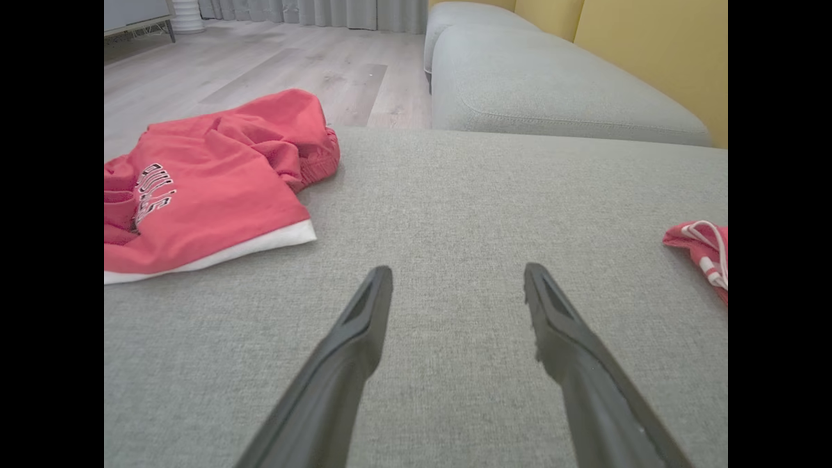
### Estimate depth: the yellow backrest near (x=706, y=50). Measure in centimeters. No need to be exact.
72

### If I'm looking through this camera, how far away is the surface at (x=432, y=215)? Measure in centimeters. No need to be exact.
27

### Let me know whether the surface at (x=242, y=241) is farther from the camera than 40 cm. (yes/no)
No

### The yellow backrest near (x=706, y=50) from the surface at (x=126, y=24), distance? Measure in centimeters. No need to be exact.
292

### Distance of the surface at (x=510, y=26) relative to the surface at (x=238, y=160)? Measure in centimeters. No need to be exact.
164

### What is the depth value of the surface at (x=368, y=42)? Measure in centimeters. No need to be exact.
292

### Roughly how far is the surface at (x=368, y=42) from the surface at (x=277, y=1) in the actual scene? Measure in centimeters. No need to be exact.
121

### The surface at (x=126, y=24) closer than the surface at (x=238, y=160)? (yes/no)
No

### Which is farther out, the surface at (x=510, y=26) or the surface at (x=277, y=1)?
surface at (x=277, y=1)

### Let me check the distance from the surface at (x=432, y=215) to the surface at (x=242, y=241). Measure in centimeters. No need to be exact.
13

